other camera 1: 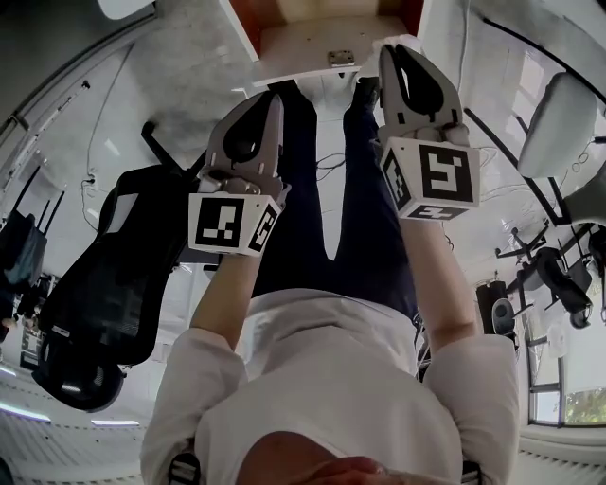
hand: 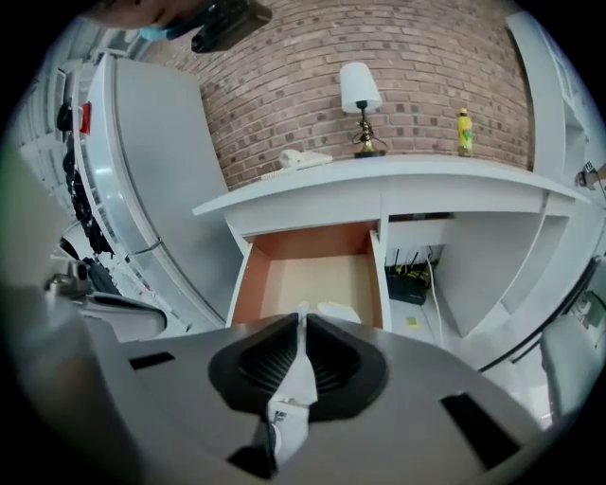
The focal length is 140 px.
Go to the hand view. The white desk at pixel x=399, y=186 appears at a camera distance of 18.1 cm.
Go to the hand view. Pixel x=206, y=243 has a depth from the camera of 60.7 cm.
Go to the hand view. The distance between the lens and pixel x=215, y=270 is 64.0 cm.
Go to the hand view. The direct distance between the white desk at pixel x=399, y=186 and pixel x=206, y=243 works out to 76.0 cm.
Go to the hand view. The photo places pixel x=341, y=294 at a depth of 32.0 cm.
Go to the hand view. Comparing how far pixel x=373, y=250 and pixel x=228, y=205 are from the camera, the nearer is pixel x=228, y=205.
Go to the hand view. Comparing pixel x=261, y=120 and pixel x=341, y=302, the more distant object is pixel x=261, y=120.
